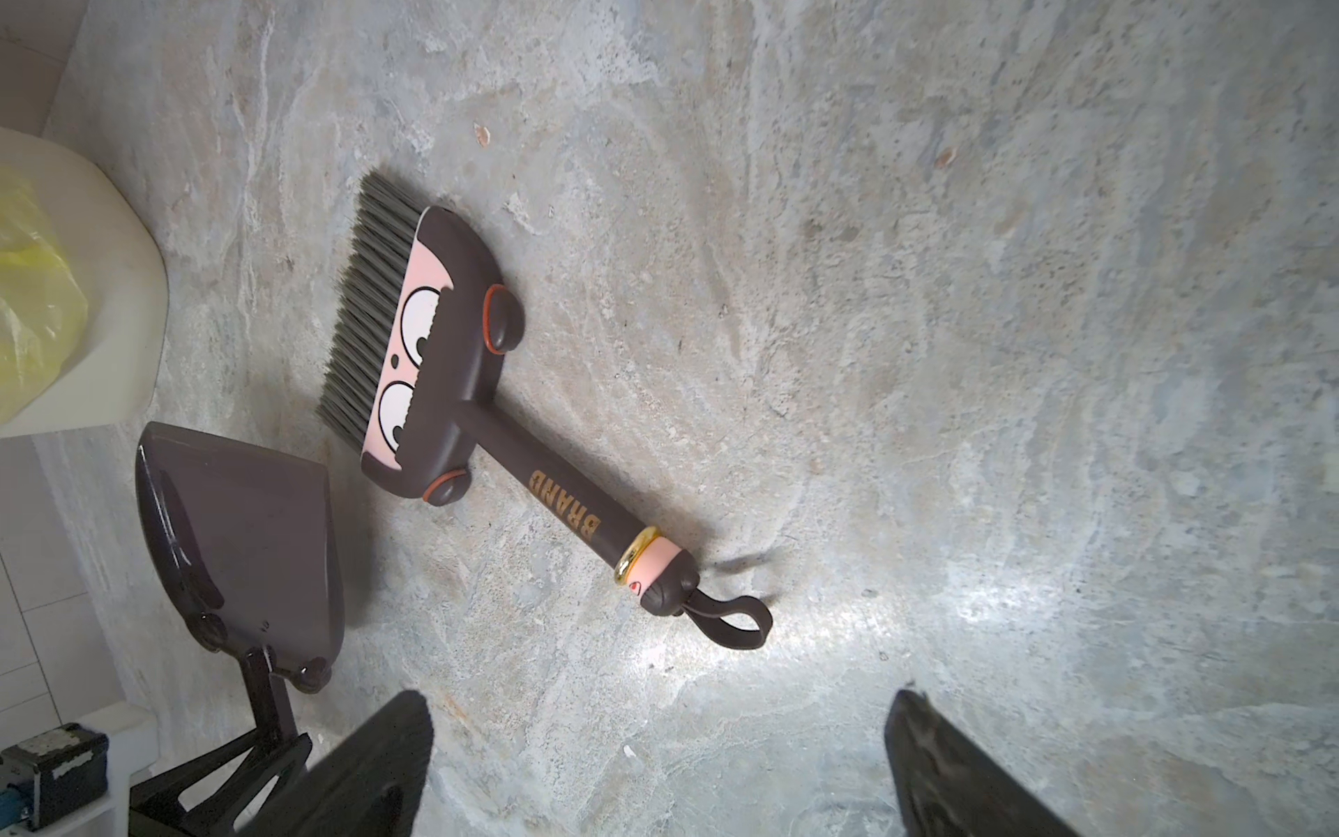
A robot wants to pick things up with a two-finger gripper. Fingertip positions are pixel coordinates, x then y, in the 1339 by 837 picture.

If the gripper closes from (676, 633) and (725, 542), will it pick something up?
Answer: No

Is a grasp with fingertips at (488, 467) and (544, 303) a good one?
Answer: Yes

